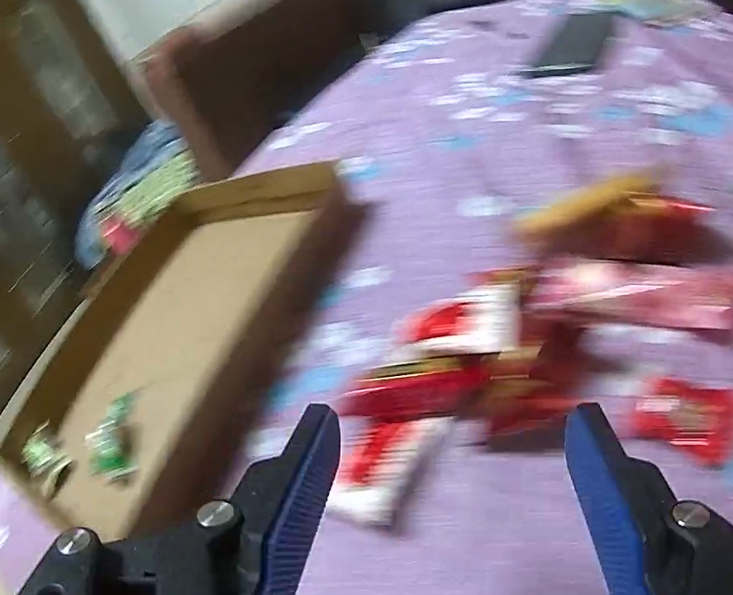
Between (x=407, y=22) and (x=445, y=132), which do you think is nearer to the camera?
(x=445, y=132)

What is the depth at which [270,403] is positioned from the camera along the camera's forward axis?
0.900ft

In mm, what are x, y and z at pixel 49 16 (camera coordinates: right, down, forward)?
(-2115, -1715, 2411)

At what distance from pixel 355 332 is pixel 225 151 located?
1.287 meters

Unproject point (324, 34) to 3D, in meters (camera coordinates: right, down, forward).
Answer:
(-0.171, -0.888, 1.567)

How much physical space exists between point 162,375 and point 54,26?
3343 millimetres

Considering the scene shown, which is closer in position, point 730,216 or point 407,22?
point 730,216

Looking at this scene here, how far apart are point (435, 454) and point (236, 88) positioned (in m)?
1.421

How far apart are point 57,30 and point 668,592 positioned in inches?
142.75

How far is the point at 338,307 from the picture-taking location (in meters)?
0.306

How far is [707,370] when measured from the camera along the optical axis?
0.168m

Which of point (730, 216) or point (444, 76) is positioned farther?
point (444, 76)

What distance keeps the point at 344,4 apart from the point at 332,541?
1.809m

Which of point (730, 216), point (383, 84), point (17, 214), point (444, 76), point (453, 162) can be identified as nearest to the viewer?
point (730, 216)

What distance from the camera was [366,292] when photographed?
0.994 ft

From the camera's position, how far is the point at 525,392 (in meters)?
0.185

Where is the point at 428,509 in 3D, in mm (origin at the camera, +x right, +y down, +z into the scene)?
(23, 85, 190)

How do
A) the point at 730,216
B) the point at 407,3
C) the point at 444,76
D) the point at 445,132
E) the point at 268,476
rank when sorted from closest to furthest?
1. the point at 268,476
2. the point at 730,216
3. the point at 445,132
4. the point at 444,76
5. the point at 407,3

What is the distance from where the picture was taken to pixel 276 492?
8.6cm

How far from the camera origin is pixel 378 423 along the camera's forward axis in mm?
218

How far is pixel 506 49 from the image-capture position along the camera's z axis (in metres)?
0.494

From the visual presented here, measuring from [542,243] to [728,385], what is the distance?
0.376 feet

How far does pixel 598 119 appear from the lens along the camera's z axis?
0.317 meters
